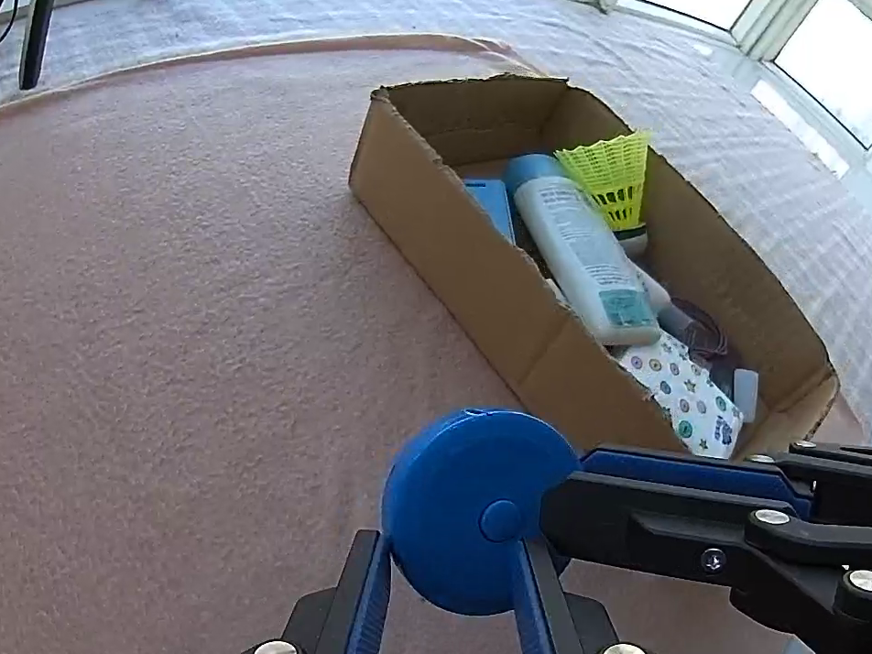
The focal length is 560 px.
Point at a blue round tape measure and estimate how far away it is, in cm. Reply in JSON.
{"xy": [462, 492], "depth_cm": 12.2}
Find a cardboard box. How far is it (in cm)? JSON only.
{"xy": [503, 127], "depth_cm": 33.5}
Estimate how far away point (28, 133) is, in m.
0.24
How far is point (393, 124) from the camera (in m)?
0.24
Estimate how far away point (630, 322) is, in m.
0.25
